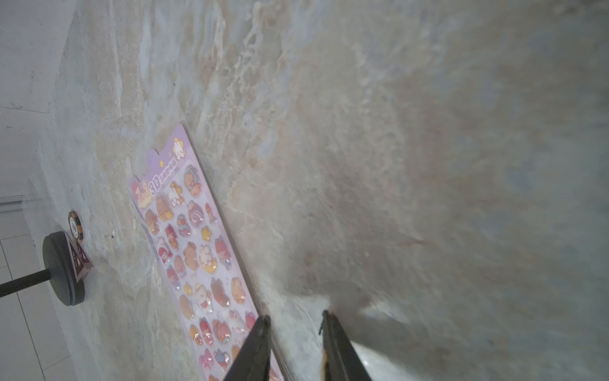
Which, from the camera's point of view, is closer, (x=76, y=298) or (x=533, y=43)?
(x=533, y=43)

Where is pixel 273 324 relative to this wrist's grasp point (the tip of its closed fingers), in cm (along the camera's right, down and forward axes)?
(-1.3, 1.3, 2.2)

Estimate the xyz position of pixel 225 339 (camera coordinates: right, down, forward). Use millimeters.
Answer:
(-47, 87, 143)

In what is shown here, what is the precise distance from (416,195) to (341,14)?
64mm

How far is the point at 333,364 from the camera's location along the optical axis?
70 mm

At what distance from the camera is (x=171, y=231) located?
15.8 centimetres

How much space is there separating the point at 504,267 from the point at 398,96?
0.057 m

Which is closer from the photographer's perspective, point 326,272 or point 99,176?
point 326,272

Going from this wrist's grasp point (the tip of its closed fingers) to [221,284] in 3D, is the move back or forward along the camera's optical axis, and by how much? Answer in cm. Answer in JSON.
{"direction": "forward", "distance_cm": 4.1}

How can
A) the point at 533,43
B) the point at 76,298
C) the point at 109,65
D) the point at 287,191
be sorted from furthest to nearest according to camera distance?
the point at 76,298, the point at 109,65, the point at 287,191, the point at 533,43

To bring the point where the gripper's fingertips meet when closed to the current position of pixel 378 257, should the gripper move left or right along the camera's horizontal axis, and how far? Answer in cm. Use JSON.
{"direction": "right", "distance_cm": 3.1}

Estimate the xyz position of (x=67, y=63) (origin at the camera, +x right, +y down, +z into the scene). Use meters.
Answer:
(-0.230, -0.129, 0.215)

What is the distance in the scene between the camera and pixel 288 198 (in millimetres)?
99

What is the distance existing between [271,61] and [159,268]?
177 mm

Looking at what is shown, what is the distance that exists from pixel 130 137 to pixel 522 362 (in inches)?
9.62

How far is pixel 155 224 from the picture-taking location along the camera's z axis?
0.168 metres

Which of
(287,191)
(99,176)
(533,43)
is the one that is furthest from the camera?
(99,176)

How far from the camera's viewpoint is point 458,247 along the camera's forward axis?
6.7 centimetres

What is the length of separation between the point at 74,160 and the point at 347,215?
0.334 metres

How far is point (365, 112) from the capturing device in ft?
0.247

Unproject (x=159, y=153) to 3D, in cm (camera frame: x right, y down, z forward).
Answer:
(-9.7, -3.1, 15.1)

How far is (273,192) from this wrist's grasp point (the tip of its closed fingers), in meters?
0.056

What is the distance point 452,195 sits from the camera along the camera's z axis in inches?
2.60

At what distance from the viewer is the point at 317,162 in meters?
0.088

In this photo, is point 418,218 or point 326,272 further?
point 326,272

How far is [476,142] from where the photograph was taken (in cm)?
6.1

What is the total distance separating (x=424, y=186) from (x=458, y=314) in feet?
0.134
